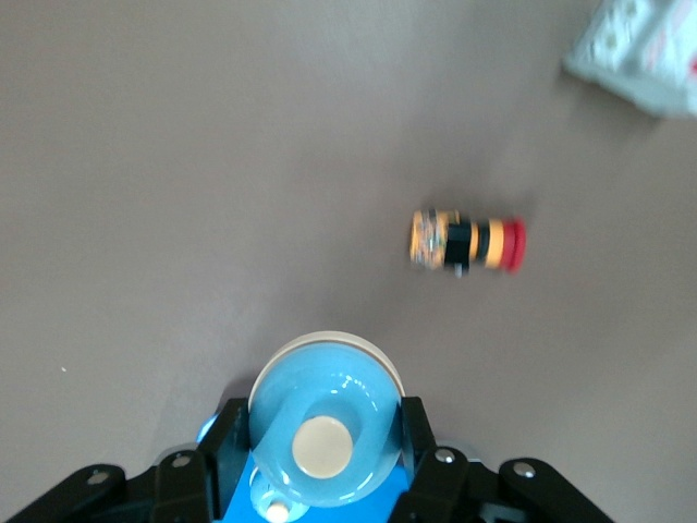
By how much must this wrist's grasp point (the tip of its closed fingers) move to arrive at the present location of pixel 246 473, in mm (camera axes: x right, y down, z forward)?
(-89, 142, 238)

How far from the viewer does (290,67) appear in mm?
282

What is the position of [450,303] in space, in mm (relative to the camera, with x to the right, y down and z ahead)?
(79, 32, 336)

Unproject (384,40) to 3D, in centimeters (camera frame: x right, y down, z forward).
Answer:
(2.2, -14.6, 27.4)

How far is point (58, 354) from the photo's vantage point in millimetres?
367

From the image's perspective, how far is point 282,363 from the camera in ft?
0.490

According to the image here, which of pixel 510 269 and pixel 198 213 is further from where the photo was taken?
pixel 198 213

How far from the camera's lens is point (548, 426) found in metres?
0.373

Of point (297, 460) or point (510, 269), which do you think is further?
point (510, 269)

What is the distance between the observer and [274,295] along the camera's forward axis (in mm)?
340

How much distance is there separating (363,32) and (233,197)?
5.73 inches

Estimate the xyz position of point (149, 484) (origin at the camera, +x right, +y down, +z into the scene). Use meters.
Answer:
(-0.053, 0.058, 0.110)

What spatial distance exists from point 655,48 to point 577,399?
0.274 metres

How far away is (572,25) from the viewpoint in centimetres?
26.7

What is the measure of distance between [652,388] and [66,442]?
1.754ft

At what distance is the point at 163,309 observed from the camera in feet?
1.141

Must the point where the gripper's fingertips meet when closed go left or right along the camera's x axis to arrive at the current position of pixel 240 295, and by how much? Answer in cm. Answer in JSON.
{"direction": "left", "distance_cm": 7.9}

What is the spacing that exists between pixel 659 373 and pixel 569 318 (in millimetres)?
98

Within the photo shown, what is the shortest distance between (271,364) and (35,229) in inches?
11.28

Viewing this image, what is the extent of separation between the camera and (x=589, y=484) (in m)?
0.393

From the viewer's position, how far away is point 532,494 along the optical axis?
96 mm

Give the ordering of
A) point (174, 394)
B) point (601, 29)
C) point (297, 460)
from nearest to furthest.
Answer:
point (297, 460)
point (601, 29)
point (174, 394)

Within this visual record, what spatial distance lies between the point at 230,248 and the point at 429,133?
0.172 metres

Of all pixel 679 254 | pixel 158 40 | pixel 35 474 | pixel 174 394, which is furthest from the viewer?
pixel 35 474

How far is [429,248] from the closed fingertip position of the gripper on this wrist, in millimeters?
162

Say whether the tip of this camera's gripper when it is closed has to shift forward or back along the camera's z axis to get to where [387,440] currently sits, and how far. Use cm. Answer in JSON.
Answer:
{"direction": "back", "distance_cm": 2.3}

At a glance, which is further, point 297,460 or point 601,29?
point 601,29
